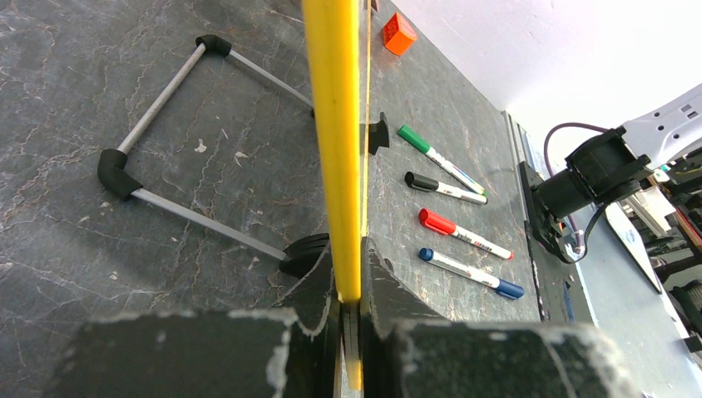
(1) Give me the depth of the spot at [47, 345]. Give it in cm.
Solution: Estimated at 12.6 centimetres.
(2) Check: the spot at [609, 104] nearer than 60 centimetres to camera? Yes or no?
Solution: no
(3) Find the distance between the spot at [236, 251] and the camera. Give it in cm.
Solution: I'd estimate 19.3 centimetres.
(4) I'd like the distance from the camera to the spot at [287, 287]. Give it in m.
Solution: Maybe 0.201 metres.
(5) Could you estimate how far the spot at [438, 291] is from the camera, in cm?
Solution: Roughly 28.8 centimetres.
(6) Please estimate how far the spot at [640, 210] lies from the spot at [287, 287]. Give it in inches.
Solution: Around 60.2 inches, point to point.
